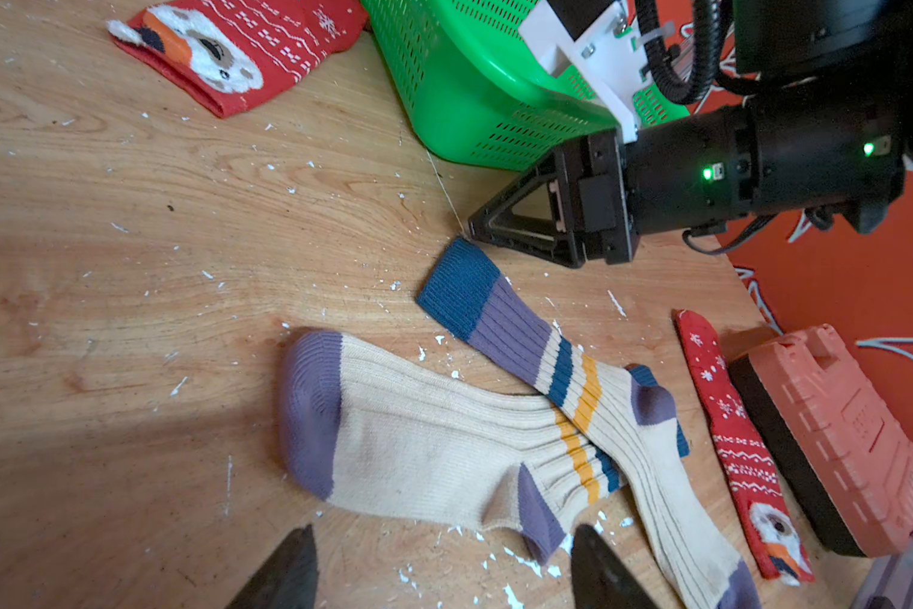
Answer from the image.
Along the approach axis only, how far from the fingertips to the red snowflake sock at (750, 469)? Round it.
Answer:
20 centimeters
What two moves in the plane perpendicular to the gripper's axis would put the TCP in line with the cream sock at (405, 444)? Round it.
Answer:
2 centimeters left; 5 centimeters down
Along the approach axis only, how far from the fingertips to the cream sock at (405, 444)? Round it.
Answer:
9 centimeters
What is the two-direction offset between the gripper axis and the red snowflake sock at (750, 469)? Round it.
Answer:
28 centimeters right; 19 centimeters down
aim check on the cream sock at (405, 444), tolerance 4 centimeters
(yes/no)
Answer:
no
